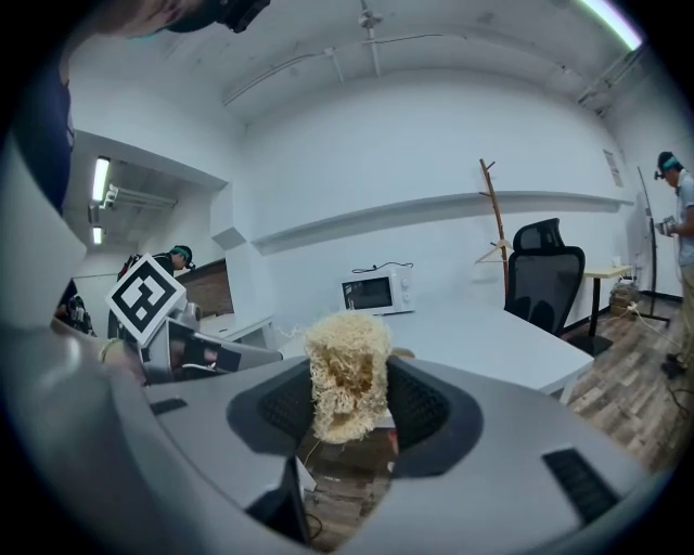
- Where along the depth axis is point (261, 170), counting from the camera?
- Maybe 139.7 centimetres.
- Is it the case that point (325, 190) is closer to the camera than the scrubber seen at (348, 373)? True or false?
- false
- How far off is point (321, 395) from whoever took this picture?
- It's about 9.3 centimetres away.
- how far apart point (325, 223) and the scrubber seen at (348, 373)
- Roughly 140.6 centimetres.
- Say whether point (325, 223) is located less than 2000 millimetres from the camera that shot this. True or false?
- true
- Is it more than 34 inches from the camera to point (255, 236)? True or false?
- true
